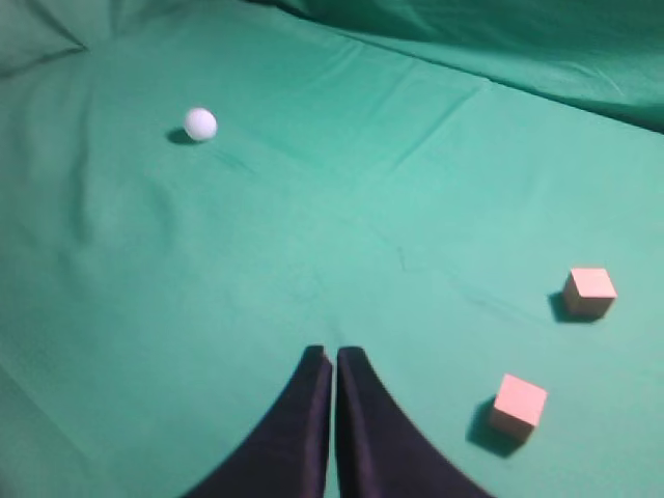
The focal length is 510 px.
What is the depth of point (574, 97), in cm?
70.2
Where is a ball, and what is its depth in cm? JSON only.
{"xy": [199, 121], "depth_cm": 65.8}
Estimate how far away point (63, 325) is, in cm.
47.9
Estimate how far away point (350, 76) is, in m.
0.798
